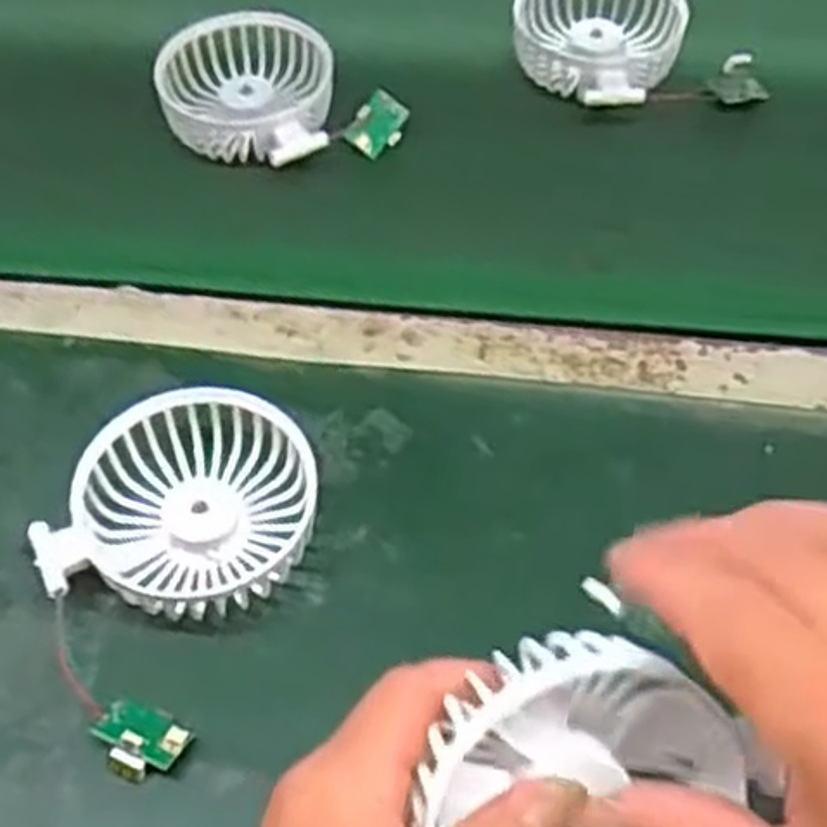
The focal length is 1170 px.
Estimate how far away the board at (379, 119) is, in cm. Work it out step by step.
Edge pixels: (399, 101), (357, 151)
Real size ≈ 3.3 cm
Size in pixels = √((399 - 357)² + (151 - 101)²) = 65 px
Depth = focal length · real size / size in pixels = 1170 · 3.3 / 65 = 59.4 cm
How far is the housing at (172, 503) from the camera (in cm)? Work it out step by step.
Edge pixels: (28, 527), (313, 527)
Real size ≈ 10.9 cm
Size in pixels = 313 - 28 = 285 px
Depth = focal length · real size / size in pixels = 1170 · 10.9 / 285 = 44.7 cm
